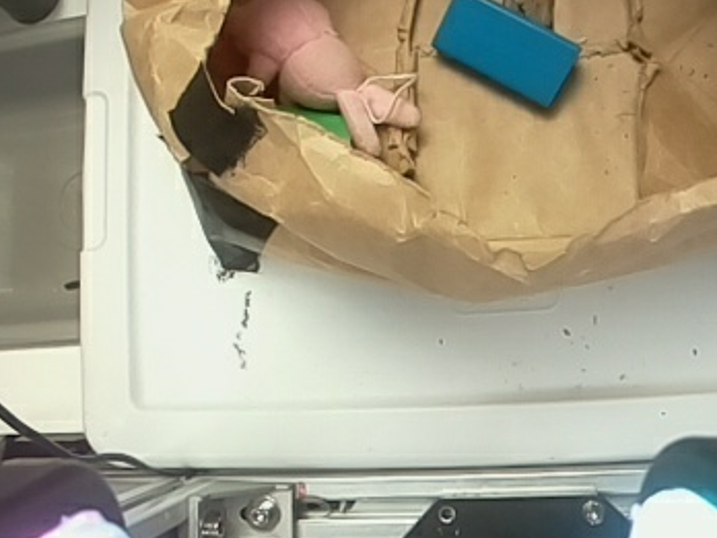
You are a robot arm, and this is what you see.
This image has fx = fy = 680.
1. in the frame, does the pink plush toy sit left or right of the blue block at <483, 38>?
left
2. Estimate the width of the blue block at <483, 38>: is it below 6.3 centimetres? (Y/N)
Y
